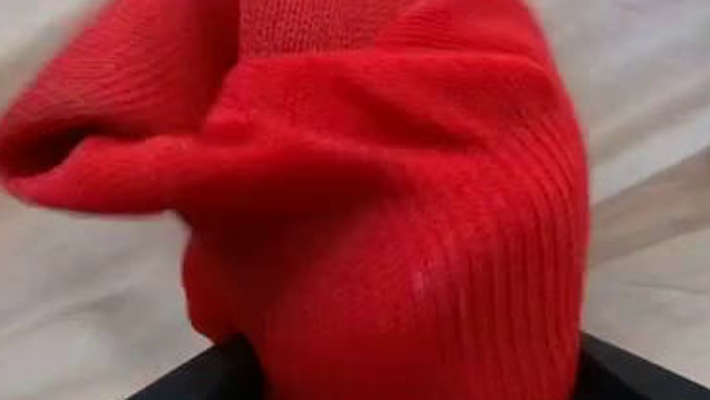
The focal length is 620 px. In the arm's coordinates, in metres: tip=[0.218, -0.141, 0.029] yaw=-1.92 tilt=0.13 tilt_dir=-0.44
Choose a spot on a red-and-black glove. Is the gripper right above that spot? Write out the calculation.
Red-and-black glove: at (383, 249)
Where the gripper would land: (406, 362)
Gap right in the picture ≈ -0.006 m
Gap up in the picture ≈ 0.025 m
Picture right, in the arm's axes = (cos(yaw), sin(yaw)) = (cos(-1.92), sin(-1.92)) = (-0.342, -0.940)
Picture up, in the arm's axes = (-sin(yaw), cos(yaw)) = (0.940, -0.342)
Move = gap right · picture right + gap up · picture up = -0.006 · (-0.342, -0.940) + 0.025 · (0.940, -0.342) = (0.026, -0.003) m
Target = tip + move = (0.218, -0.141) + (0.026, -0.003) = (0.244, -0.144) m
Length of the move = √(0.026² + (-0.003)²) = 0.026 m
Lined up (within 0.02 m)? 0.026 ≥ 0.02, so no
